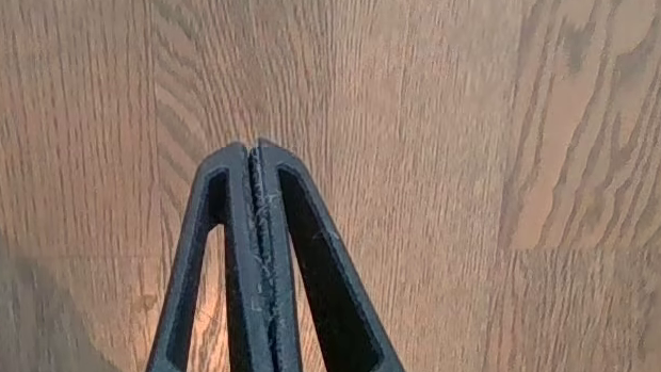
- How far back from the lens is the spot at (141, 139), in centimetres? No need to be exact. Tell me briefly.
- The depth of the spot at (141, 139) is 48 centimetres.
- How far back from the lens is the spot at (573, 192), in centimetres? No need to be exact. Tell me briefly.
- The depth of the spot at (573, 192) is 53 centimetres.
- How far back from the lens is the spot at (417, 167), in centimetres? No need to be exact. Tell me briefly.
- The depth of the spot at (417, 167) is 51 centimetres.
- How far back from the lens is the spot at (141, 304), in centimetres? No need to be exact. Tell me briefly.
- The depth of the spot at (141, 304) is 51 centimetres.
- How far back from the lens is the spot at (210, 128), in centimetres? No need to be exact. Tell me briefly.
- The depth of the spot at (210, 128) is 48 centimetres.
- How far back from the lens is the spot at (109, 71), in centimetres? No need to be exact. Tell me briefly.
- The depth of the spot at (109, 71) is 46 centimetres.
